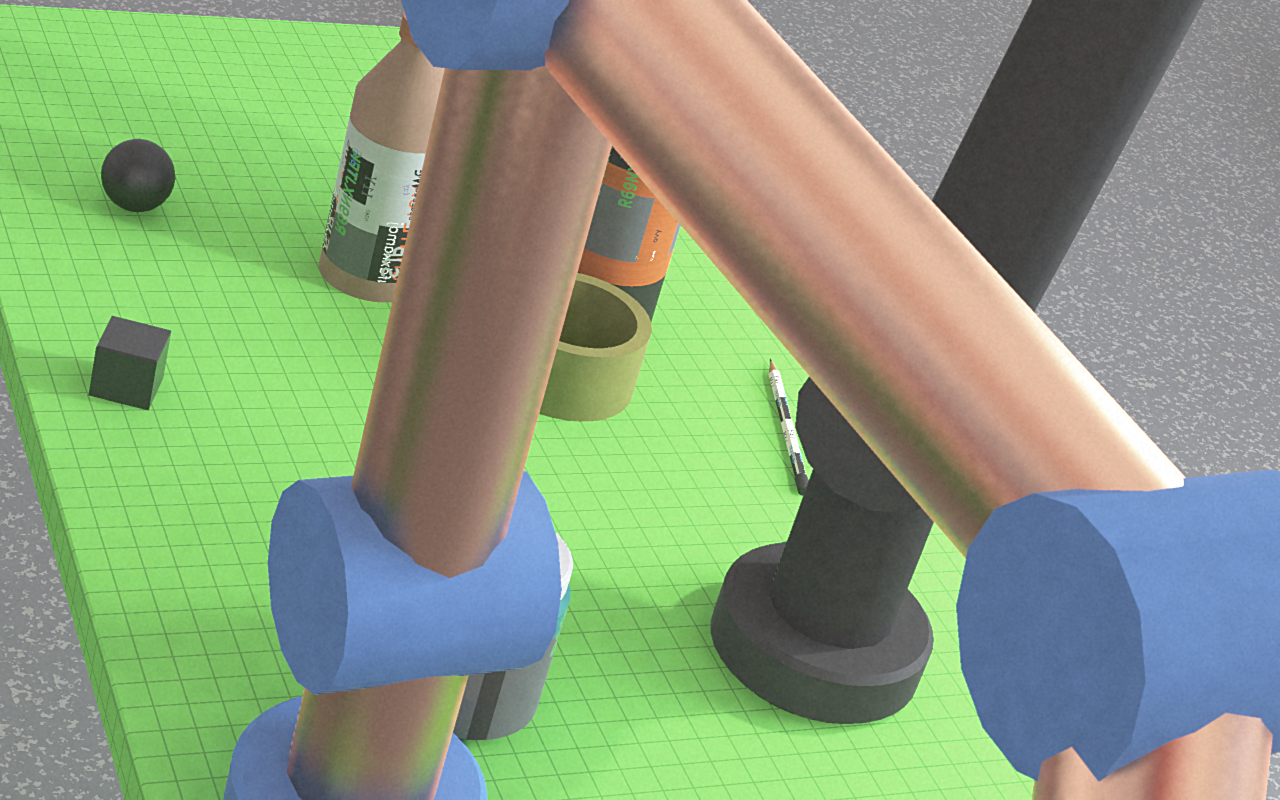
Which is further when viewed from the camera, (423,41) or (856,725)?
(856,725)

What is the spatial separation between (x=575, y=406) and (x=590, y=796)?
326 mm

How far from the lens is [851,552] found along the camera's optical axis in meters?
1.27

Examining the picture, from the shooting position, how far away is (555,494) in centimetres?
140.9

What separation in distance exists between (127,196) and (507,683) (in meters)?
0.49

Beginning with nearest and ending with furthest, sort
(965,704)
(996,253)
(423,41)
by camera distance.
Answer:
(423,41) → (996,253) → (965,704)

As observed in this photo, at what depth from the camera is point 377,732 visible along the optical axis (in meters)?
1.07

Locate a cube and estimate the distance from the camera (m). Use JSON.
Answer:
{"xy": [129, 362], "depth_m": 1.360}

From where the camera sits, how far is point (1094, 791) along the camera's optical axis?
732mm

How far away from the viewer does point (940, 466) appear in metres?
0.78

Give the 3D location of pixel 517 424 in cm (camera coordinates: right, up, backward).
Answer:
(-5.0, -1.0, -99.2)

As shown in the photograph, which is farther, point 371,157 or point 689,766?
point 371,157

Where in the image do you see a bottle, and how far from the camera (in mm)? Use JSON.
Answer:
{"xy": [380, 172], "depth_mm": 1479}

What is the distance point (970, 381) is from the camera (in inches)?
30.68

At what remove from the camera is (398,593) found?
1.01 m

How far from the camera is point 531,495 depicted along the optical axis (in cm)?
105.9

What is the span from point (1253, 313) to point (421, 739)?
2329mm

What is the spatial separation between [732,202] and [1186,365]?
2.31 metres

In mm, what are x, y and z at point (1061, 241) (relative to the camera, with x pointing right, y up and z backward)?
(201, 76, -1163)
